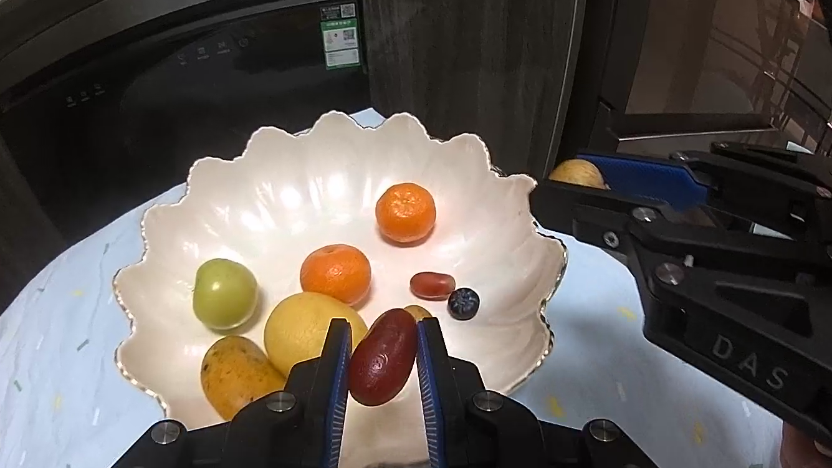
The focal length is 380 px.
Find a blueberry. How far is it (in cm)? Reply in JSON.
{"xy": [463, 302], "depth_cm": 24.0}
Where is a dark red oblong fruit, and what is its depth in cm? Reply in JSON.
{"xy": [382, 358], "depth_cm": 10.9}
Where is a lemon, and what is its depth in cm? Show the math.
Location: (306, 331)
Endpoints: (265, 347), (351, 307)
Apparent size = √((351 - 265)² + (347 - 307)²) = 95 px
Actual size ≈ 5.2 cm
Depth = focal length · actual size / apparent size = 380 · 5.2 / 95 = 20.8 cm
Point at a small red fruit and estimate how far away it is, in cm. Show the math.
Location: (433, 285)
Endpoints: (409, 286), (455, 286)
Apparent size = 455 - 409 = 46 px
Actual size ≈ 3.0 cm
Depth = focal length · actual size / apparent size = 380 · 3.0 / 46 = 24.8 cm
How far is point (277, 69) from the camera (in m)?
0.443
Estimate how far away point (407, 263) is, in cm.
28.3
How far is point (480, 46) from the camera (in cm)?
47.1
